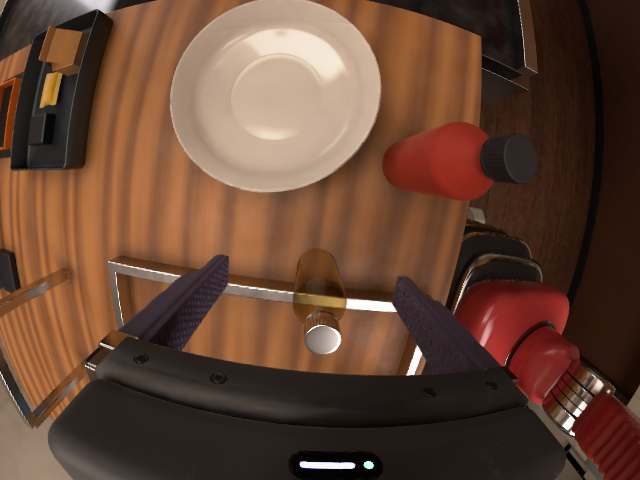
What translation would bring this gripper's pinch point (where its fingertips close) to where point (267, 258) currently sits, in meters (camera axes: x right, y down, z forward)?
(-0.058, -0.009, 0.125)

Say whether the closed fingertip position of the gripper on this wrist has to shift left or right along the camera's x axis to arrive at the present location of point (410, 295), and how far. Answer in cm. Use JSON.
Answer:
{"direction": "right", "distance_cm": 6.6}

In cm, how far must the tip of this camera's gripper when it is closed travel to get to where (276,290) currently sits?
11.5

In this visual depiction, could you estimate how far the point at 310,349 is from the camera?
0.180m

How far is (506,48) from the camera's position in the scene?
0.289 m

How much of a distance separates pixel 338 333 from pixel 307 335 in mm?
21

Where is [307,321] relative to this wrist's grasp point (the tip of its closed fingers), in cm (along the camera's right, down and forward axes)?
(-0.3, 2.7, -1.5)

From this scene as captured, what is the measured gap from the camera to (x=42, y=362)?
37.2cm

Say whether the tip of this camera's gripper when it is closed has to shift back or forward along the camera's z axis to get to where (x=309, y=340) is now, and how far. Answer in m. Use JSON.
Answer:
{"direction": "back", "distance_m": 0.027}

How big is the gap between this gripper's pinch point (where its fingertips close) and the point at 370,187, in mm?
157

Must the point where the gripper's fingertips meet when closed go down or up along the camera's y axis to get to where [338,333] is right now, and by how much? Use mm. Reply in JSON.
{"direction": "down", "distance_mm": 32}

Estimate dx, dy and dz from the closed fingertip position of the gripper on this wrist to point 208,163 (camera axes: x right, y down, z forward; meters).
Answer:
(-0.109, -0.110, 0.056)

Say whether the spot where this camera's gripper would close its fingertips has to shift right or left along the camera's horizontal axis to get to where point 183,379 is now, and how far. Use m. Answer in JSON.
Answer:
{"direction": "left", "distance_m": 0.030}

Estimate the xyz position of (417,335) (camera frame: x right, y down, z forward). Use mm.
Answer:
(59, 58, 154)

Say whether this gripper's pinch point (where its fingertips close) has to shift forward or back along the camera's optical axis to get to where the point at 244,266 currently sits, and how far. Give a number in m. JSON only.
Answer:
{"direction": "forward", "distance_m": 0.126}

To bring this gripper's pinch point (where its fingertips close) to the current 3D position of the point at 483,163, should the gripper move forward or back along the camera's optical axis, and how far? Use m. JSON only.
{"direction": "back", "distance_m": 0.068}

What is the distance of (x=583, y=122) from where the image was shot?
3.743 ft

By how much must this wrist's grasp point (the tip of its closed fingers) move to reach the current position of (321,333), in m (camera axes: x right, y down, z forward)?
(0.007, 0.031, -0.028)

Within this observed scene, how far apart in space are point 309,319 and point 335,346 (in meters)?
0.027

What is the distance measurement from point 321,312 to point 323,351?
0.092ft
